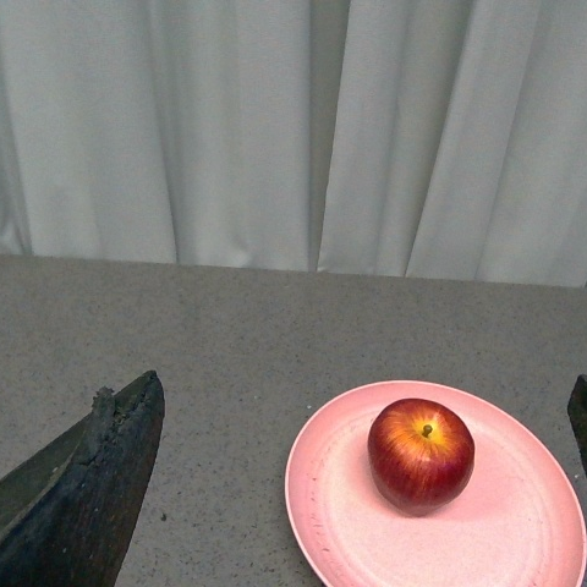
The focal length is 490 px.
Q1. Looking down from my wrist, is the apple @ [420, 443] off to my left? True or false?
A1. false

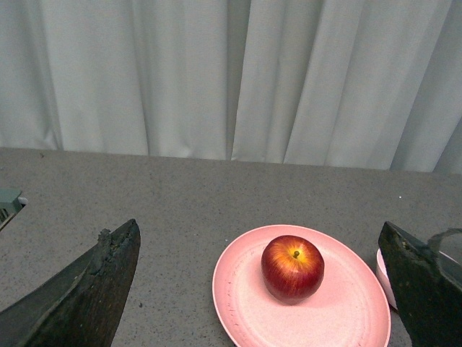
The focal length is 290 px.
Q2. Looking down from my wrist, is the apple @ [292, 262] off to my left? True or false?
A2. false

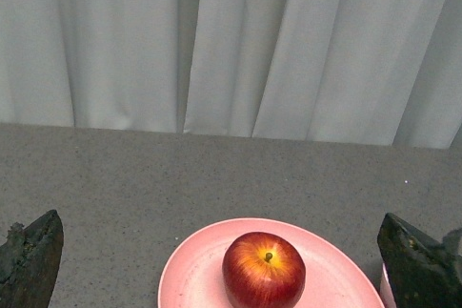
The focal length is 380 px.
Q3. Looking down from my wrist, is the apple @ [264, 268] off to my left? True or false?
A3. false

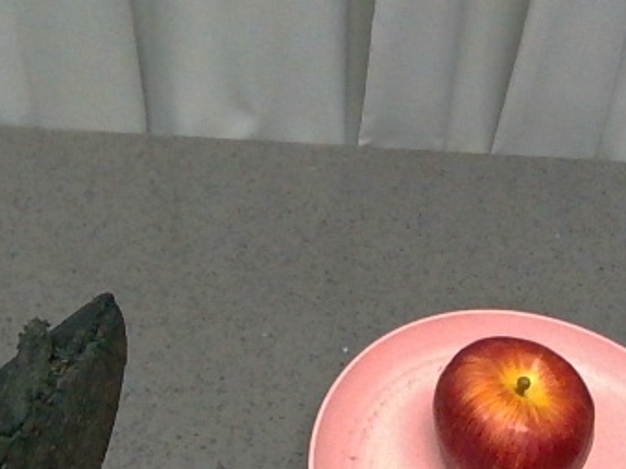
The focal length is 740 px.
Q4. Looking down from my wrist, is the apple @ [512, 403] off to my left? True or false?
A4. false

